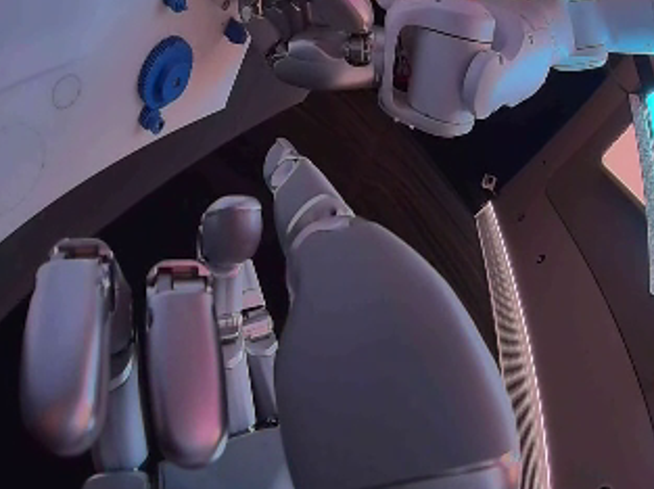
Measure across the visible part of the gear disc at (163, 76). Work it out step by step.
Actual size ≈ 7.7 cm
Edge pixels: (137, 120), (185, 41)
Size in the image = √((185 - 137)² + (120 - 41)²) = 92 px
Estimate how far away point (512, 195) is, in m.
2.292
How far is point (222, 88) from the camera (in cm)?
35.1
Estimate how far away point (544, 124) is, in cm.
211.0
